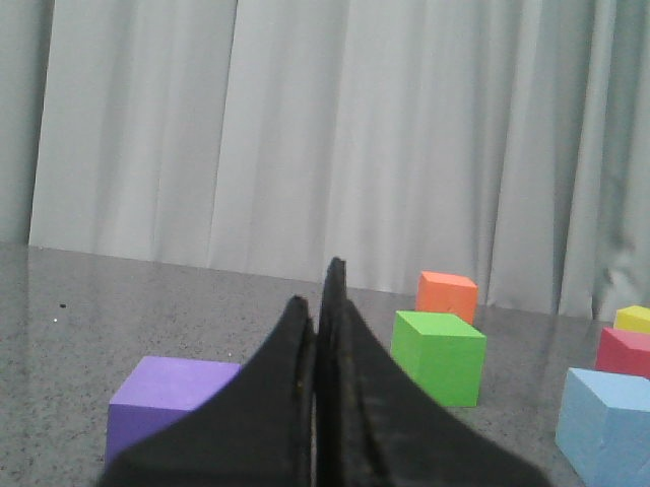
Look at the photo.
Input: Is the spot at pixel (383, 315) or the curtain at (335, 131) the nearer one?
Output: the spot at pixel (383, 315)
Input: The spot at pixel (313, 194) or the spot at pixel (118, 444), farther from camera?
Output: the spot at pixel (313, 194)
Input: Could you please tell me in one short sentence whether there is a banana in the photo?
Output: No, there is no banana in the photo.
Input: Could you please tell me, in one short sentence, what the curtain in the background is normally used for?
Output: A curtain is normally used to screen off a space or cover a window.
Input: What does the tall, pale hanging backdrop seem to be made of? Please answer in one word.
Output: Fabric
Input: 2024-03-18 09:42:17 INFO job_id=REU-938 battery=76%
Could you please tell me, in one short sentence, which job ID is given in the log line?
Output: The job ID in the log line is REU-938.
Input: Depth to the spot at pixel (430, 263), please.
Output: approx. 778 millimeters
